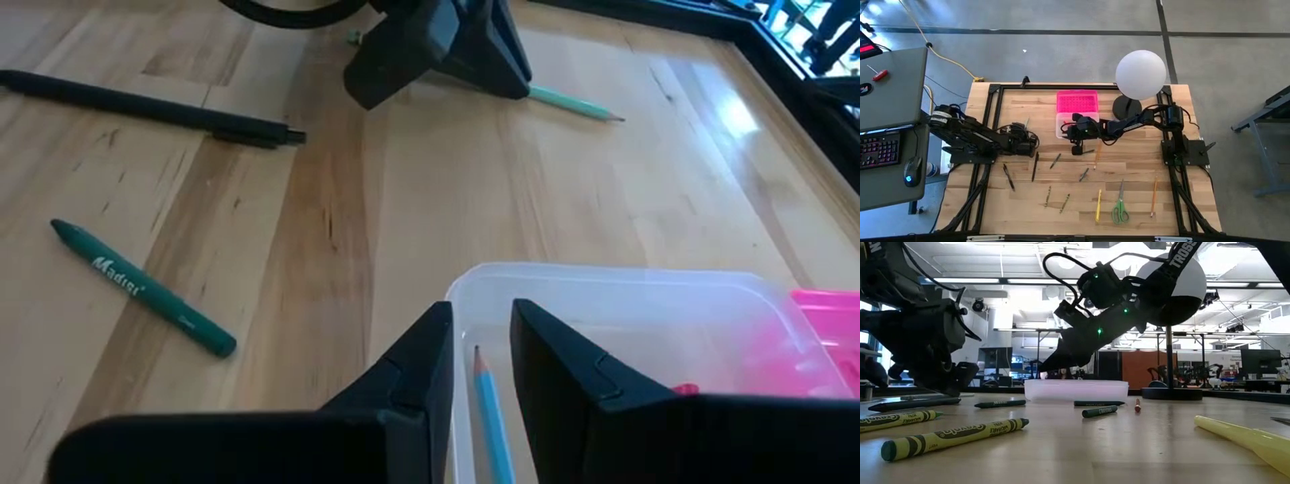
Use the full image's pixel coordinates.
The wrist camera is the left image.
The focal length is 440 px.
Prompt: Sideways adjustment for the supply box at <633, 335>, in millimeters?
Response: 69 millimeters to the right

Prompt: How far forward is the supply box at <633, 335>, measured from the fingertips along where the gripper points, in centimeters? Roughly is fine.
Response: Around 6 centimeters

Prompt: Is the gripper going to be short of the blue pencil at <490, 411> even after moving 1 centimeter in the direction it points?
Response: Yes

